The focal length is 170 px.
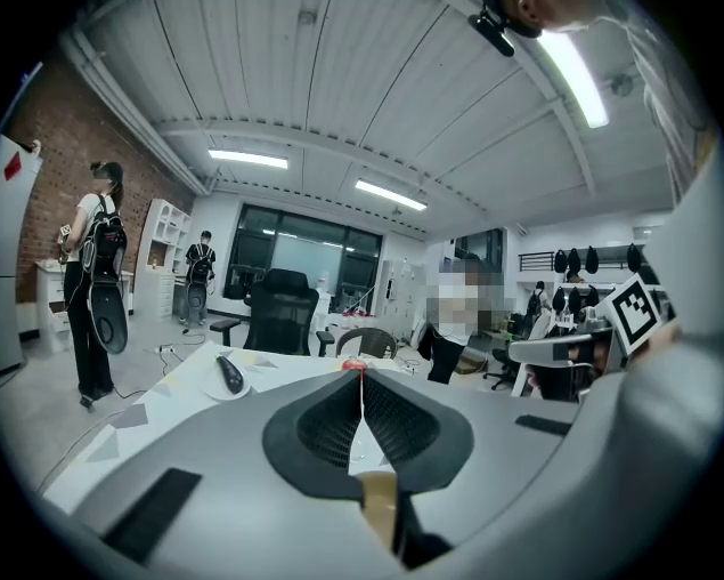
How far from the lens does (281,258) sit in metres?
3.75

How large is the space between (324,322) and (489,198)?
3.92 meters

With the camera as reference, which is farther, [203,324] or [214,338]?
[203,324]

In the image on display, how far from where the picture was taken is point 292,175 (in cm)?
267.9

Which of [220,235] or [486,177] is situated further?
[220,235]

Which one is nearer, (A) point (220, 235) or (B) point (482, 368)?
(B) point (482, 368)

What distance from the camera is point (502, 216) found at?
2.55 metres

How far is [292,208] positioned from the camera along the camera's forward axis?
3585 mm

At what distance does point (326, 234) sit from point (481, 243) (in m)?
5.55

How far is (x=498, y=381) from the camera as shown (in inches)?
74.93

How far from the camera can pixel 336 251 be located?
4203 millimetres

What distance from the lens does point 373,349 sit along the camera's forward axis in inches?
62.71

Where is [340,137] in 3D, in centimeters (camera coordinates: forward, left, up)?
(176.4, 27.3, 196.4)

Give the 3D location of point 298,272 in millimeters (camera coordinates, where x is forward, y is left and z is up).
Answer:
(1264, 489, 135)

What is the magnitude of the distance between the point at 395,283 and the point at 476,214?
219.7 centimetres

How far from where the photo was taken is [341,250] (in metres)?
4.24

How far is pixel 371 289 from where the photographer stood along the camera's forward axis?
4.49 meters

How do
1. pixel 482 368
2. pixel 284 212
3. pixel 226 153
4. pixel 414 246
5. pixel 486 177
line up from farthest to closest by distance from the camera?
pixel 414 246 → pixel 284 212 → pixel 482 368 → pixel 486 177 → pixel 226 153

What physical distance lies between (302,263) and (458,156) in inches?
142.75

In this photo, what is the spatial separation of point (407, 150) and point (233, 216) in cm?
361.6

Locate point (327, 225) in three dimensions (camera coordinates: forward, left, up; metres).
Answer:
(4.108, 0.857, 1.621)

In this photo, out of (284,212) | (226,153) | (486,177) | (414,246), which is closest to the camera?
(226,153)

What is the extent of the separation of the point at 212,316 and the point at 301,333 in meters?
2.97
